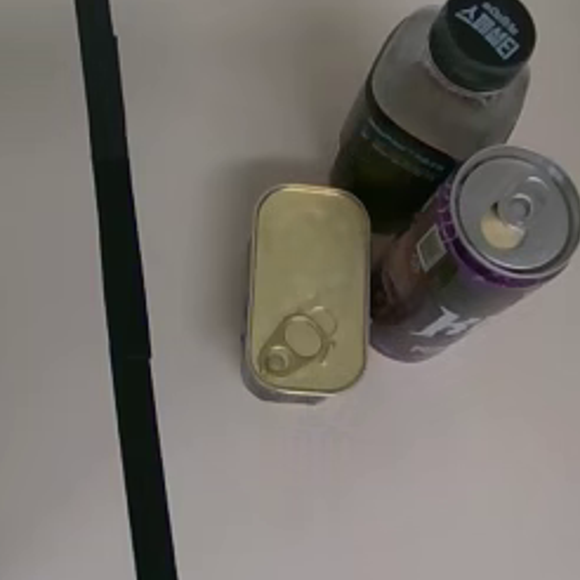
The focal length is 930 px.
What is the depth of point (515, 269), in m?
0.35
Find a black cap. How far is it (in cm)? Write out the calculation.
Location: (482, 38)
Endpoints: (445, 75), (520, 0)
Apparent size = √((520 - 445)² + (75 - 0)²) = 106 px
True size ≈ 4.3 cm
Distance from the camera = focal length · true size / apparent size = 930 · 4.3 / 106 = 37.7 cm
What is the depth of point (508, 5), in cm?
36.6
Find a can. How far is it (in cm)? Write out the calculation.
Location: (498, 232)
Endpoints: (430, 204), (504, 308)
Apparent size = √((504 - 430)² + (308 - 204)²) = 128 px
True size ≈ 5.0 cm
Distance from the camera = focal length · true size / apparent size = 930 · 5.0 / 128 = 36.3 cm
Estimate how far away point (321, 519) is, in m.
0.45
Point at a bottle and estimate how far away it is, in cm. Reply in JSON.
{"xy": [439, 97], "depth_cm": 38.1}
